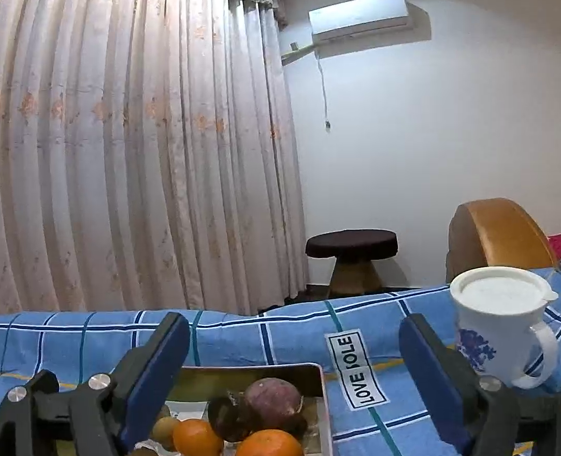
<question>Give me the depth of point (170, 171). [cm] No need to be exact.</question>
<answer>Roughly 144 cm.</answer>
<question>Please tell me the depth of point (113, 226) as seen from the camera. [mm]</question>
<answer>Roughly 1195 mm.</answer>
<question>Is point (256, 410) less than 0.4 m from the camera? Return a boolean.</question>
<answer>True</answer>
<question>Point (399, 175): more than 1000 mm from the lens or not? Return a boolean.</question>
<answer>True</answer>
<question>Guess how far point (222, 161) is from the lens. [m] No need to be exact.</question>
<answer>Roughly 1.81 m.</answer>
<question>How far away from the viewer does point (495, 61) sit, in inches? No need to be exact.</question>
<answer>Roughly 69 in.</answer>
